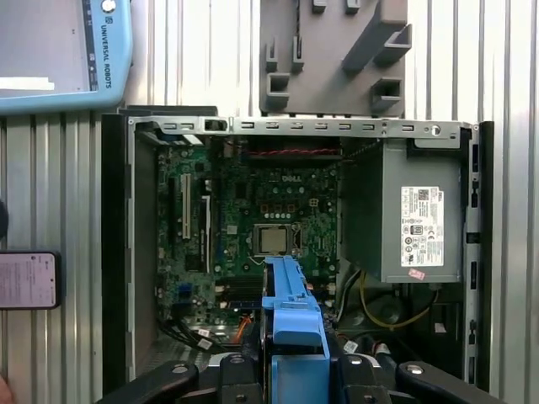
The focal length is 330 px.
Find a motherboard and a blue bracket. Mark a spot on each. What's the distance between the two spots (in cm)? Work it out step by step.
Motherboard: pixel (232, 212), depth ≈ 45.2 cm
Blue bracket: pixel (298, 323), depth ≈ 12.6 cm
Gap in the image plane ≈ 7.1 cm
Depth gap = 45.2 − 12.6 = 32.6 cm
Straight-line distance = √(gap in the image plane² + depth gap²) = √(7.1² + 32.6²) = 33.4 cm
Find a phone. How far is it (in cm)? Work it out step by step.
Position in the image: (30, 279)
Edge pixels: (30, 252), (30, 309)
Span in the image = 309 − 252 = 57 px
Physical span ≈ 7.7 cm
Depth = focal length × physical span / span in the image = 330 × 7.7 / 57 = 44.6 cm
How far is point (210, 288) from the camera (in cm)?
45.1
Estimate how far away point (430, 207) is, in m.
0.32
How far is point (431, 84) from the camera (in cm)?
48.0
